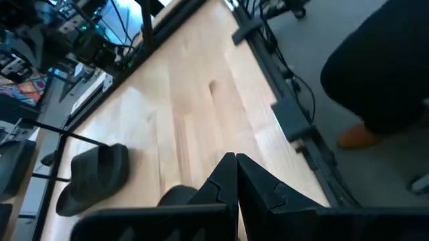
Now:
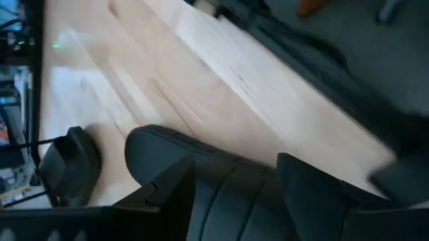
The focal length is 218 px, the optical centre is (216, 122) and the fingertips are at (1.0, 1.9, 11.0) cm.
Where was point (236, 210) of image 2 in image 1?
out of view
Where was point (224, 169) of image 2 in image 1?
out of view
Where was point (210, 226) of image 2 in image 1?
out of view
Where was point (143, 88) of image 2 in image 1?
[202, 158]
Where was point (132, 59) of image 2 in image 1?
[206, 129]
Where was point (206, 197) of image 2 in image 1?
out of view
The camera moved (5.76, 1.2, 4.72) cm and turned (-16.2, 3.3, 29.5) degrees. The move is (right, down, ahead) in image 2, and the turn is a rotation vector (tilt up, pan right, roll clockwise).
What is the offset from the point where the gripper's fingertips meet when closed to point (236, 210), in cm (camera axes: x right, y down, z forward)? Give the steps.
Same point in image 1: out of view, so can't triangulate
Depth: about 14.3 cm
Right of the camera = (x - centre x) * depth / focal length = (236 - 216) * 14.3 / 218 = 1.3 cm
Down from the camera = (y - centre y) * depth / focal length = (210 - 122) * 14.3 / 218 = 5.8 cm
Offset = (right, down, depth) - fingertips = (1.3, 5.8, 14.3) - (1.0, 1.9, 11.0) = (0.3, 3.9, 3.3) cm
Between the fingers? no
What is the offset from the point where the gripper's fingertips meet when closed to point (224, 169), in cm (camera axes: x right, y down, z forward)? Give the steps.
Same point in image 1: out of view, so can't triangulate
Depth: about 16.8 cm
Right of the camera = (x - centre x) * depth / focal length = (224 - 216) * 16.8 / 218 = 0.6 cm
Down from the camera = (y - centre y) * depth / focal length = (169 - 122) * 16.8 / 218 = 3.6 cm
Offset = (right, down, depth) - fingertips = (0.6, 3.6, 16.8) - (1.0, 1.9, 11.0) = (-0.4, 1.7, 5.8) cm
Between the fingers? no
